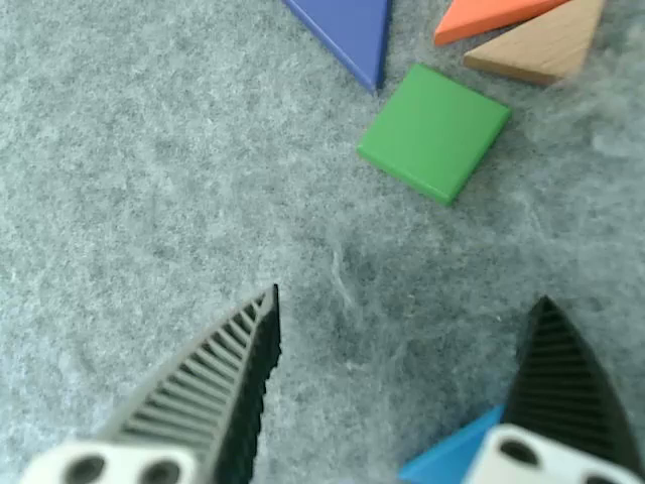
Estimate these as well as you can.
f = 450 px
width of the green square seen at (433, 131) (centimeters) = 3
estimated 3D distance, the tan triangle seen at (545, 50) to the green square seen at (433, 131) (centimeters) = 4
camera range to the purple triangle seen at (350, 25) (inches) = 6
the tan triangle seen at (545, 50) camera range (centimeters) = 14
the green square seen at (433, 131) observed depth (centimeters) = 14
